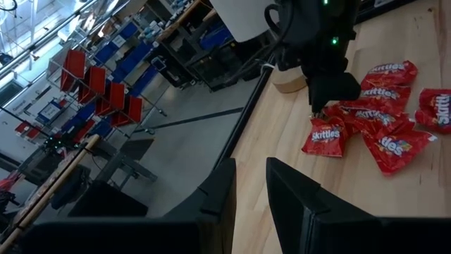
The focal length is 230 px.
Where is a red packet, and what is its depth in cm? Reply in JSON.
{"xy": [325, 142], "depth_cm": 39.1}
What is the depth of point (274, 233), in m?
0.35
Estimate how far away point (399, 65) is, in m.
0.39
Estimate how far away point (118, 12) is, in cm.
491.0
